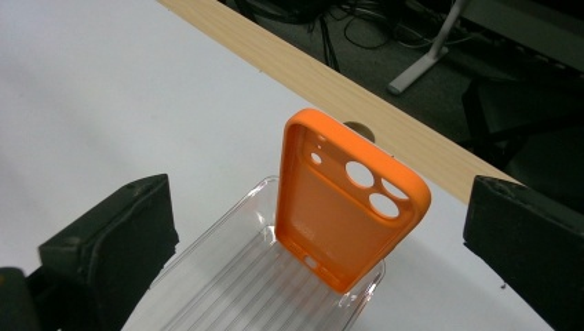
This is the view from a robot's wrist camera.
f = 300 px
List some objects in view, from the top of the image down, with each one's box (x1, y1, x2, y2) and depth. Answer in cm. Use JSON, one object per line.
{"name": "white metal stand", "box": [387, 0, 470, 95], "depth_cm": 147.8}
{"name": "black chair", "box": [459, 79, 584, 212], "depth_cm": 54.1}
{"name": "orange phone case", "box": [275, 109, 431, 292], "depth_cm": 17.1}
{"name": "clear plastic tray", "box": [125, 177, 384, 331], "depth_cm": 24.3}

